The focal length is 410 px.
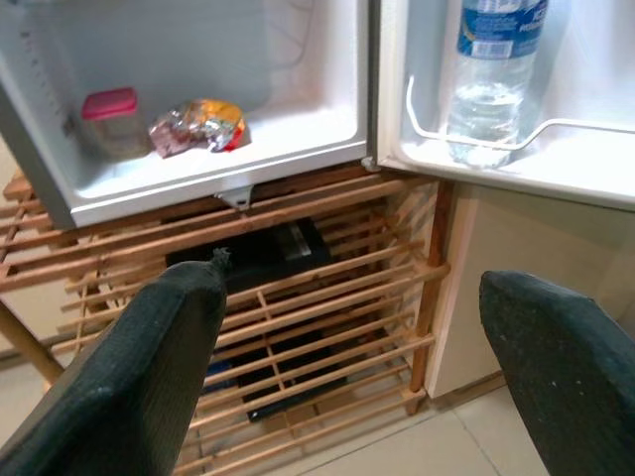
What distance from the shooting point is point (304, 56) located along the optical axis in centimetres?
62.3

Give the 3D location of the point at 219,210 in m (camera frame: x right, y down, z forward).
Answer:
(-0.132, -0.036, 0.521)

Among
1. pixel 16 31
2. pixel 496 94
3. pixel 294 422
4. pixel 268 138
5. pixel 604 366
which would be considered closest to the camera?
pixel 604 366

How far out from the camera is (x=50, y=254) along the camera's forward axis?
1.424ft

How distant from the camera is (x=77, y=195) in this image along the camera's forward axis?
1.474 feet

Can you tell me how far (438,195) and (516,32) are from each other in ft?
0.94

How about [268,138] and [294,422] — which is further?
[294,422]

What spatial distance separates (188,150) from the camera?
53.0 centimetres

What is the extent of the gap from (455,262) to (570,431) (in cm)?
58.0

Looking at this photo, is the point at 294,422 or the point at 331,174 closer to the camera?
the point at 331,174

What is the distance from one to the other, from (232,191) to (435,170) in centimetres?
24.5

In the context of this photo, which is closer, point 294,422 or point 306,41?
point 306,41

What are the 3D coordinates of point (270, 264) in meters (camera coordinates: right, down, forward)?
(-0.082, 0.041, 0.645)

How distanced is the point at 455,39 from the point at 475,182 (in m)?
0.14

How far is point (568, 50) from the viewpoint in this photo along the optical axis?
35.3 centimetres

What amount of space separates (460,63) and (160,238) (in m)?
0.36

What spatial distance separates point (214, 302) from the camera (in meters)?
0.09

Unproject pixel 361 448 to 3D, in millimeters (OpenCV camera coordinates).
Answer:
(85, 451, 865)

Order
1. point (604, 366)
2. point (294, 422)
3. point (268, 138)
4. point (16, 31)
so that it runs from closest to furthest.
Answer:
point (604, 366) < point (16, 31) < point (268, 138) < point (294, 422)

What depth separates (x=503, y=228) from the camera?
22.48 inches

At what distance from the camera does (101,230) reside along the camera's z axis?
0.48 m

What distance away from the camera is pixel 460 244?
0.59 metres

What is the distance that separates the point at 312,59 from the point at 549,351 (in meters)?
0.60
